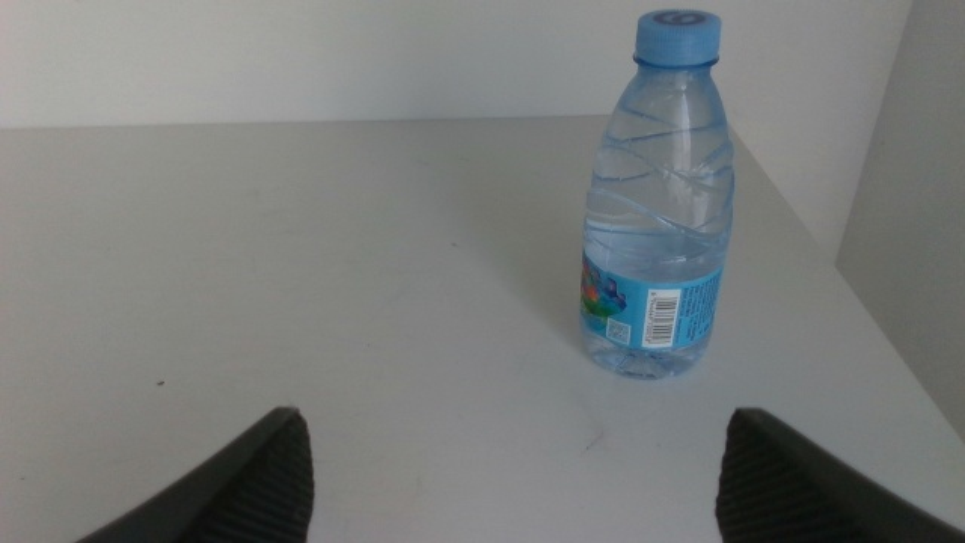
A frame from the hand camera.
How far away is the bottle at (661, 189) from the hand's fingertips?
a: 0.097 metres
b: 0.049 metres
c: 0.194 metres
c
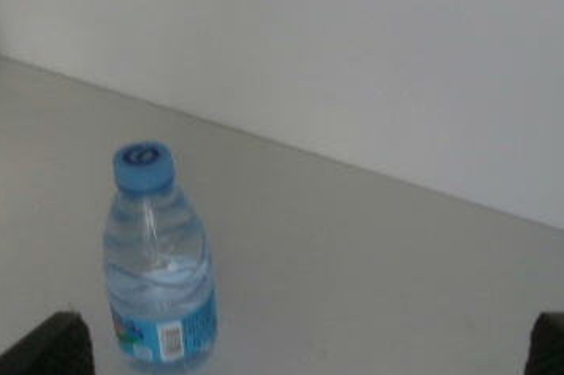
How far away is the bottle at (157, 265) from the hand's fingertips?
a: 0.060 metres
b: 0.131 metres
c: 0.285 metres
c
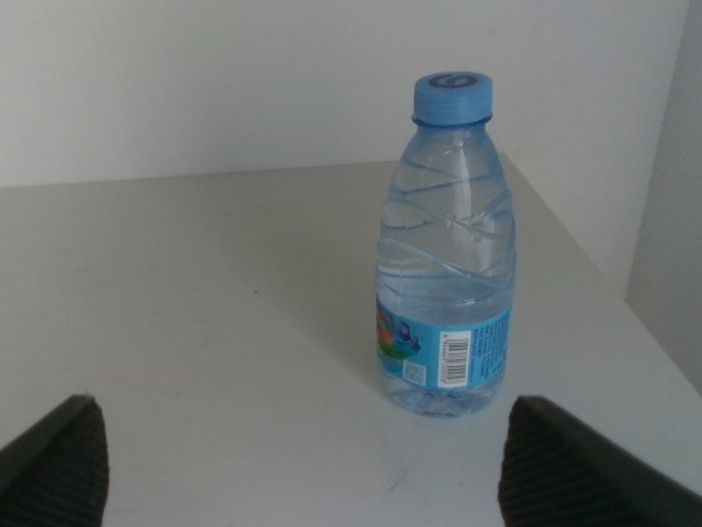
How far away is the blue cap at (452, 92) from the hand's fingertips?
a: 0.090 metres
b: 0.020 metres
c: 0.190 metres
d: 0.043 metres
c
